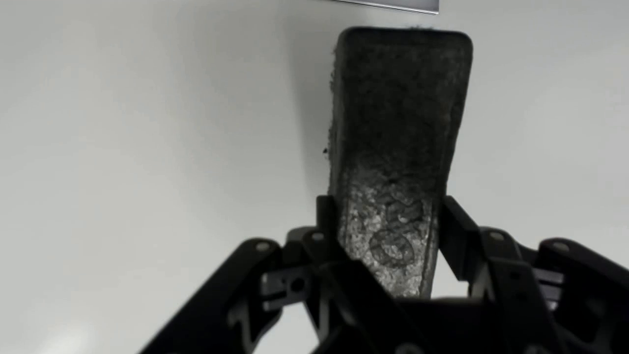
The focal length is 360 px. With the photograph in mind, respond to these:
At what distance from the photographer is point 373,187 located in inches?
5.73

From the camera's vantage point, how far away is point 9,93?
0.28 meters

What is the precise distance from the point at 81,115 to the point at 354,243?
25.9 centimetres

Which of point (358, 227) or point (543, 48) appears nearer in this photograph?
point (358, 227)

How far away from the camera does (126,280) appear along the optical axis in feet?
1.04

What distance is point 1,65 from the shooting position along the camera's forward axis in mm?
283

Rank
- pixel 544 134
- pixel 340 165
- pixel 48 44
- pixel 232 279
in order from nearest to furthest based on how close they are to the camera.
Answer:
pixel 232 279 → pixel 340 165 → pixel 48 44 → pixel 544 134

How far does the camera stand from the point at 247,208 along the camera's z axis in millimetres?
318

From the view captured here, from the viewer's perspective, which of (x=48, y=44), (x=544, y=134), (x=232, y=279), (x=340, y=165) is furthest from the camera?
(x=544, y=134)

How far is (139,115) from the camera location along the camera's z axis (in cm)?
29.2

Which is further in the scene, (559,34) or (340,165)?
(559,34)

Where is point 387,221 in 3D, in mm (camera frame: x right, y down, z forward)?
(29, 18, 149)

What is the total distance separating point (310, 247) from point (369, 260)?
43 mm

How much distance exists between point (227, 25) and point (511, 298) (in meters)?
0.29

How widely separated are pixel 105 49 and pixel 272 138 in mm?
148

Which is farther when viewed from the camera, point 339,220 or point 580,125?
point 580,125

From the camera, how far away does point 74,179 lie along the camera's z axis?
29.9cm

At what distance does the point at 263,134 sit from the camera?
1.006 ft

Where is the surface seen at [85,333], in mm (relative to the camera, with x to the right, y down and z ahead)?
(-207, 138, 322)

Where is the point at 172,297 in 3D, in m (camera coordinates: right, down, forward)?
(-0.130, 0.107, 0.323)

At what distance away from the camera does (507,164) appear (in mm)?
339

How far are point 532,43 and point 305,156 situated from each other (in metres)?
0.22
